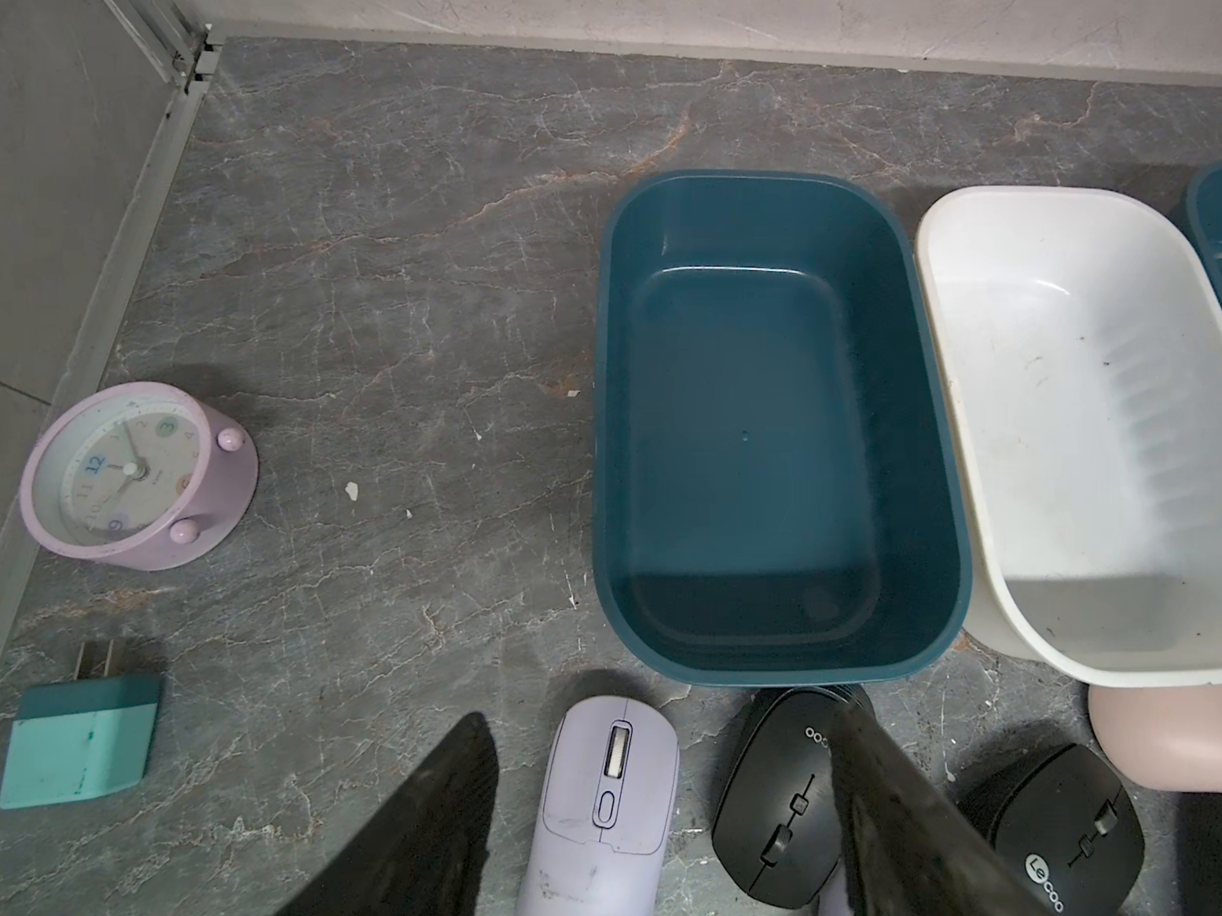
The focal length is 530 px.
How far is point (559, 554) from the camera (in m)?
0.284
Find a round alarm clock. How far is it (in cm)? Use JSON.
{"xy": [140, 476], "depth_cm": 26.0}
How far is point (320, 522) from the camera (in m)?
0.284
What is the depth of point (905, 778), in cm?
7.4
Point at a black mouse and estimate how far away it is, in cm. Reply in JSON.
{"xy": [1056, 816], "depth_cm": 23.5}
